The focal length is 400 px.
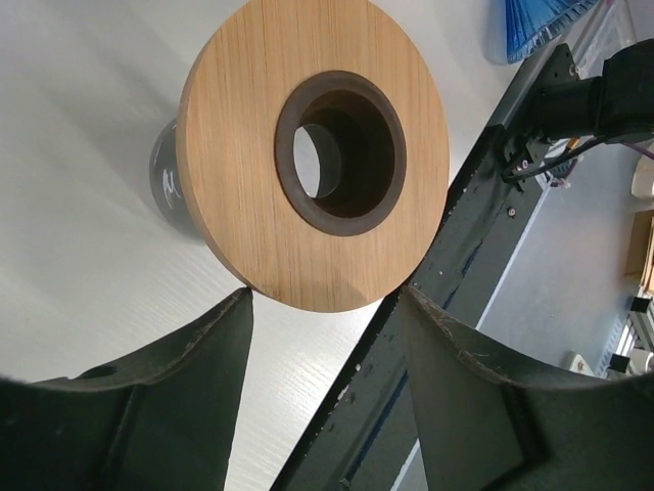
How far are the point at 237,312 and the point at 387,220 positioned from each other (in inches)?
2.96

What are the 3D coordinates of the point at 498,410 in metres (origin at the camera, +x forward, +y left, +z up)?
(0.064, -0.027, -0.026)

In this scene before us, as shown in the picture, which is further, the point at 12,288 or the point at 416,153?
the point at 12,288

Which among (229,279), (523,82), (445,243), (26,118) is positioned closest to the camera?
(26,118)

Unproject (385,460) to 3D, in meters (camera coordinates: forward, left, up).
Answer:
(0.377, -0.052, -0.201)

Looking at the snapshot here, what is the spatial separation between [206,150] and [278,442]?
10.31 inches

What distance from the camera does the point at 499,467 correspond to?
68mm

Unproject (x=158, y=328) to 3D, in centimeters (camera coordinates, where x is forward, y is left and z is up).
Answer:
(25.2, 10.9, -5.1)

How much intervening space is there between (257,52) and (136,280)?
6.66 inches

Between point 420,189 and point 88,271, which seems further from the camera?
point 88,271

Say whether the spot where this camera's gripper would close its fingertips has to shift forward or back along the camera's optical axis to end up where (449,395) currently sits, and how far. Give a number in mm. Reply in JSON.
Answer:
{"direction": "back", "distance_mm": 60}

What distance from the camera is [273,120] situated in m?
0.135

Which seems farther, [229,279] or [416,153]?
[229,279]

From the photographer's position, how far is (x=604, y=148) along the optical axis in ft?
1.980

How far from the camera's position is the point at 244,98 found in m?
0.129

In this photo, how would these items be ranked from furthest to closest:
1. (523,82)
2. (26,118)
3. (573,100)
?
(523,82)
(573,100)
(26,118)

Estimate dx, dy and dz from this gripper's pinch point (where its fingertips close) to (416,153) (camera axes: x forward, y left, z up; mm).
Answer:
(25, -39, 59)

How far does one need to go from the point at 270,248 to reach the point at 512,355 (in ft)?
0.275

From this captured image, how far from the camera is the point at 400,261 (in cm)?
17.3

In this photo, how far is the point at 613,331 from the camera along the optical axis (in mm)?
682

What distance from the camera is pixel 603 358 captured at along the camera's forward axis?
66.5 centimetres

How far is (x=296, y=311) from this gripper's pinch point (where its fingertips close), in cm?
16.7

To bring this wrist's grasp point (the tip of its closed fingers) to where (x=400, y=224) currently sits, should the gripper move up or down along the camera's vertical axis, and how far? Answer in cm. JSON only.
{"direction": "up", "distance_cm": 2.8}

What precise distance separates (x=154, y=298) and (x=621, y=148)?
0.729 metres

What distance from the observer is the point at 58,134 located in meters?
0.214

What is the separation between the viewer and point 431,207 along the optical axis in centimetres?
18.2

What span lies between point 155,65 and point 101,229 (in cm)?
10.3
